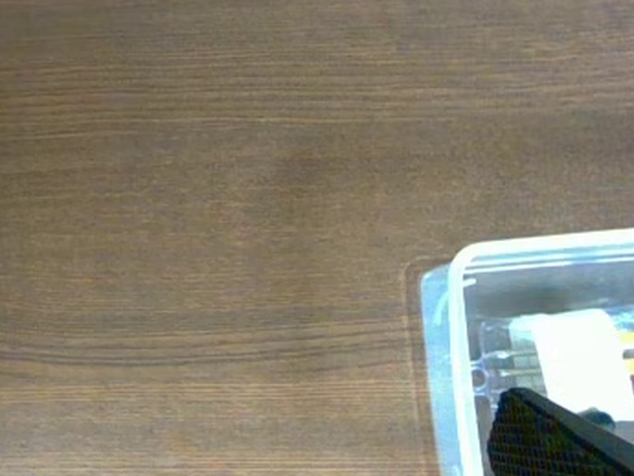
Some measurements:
Is the surface at column 629, row 250 set back farther from the camera than the surface at column 596, row 61? Yes or no?
No.
If I'm looking through this camera, how far away is the surface at column 4, row 432?
38.2 cm.
Estimate the distance that separates the surface at column 350, row 247 and the surface at column 427, row 261.
5.3 cm.
Which is farther away in this picture, the surface at column 498, row 425 or the surface at column 350, row 247?
The surface at column 350, row 247.
